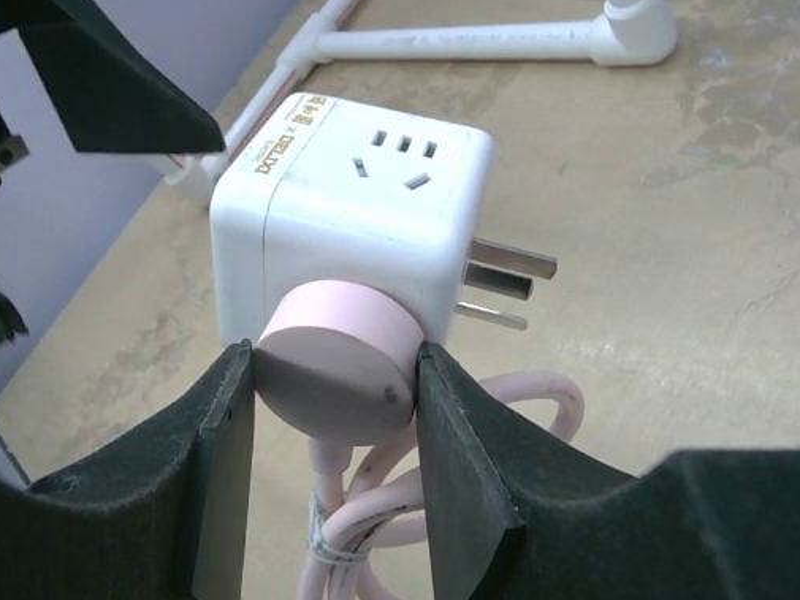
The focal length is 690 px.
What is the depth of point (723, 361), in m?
0.303
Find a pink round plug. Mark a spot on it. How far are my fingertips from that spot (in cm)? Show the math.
Where the fingertips would meet: pixel (338, 354), depth ≈ 14.8 cm
Pink round plug: pixel (336, 349), depth ≈ 13.4 cm
Ahead = object depth - fingertip depth = 13.4 - 14.8 = -1.4 cm
Right of the fingertips ≈ 0.0 cm
Down from the fingertips ≈ -0.4 cm
Distance = √(ahead² + right² + down²) = √((-1.4)² + 0.0² + (-0.4)²) = 1.5 cm
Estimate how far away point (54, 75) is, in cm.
24.3
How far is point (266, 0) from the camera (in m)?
0.838
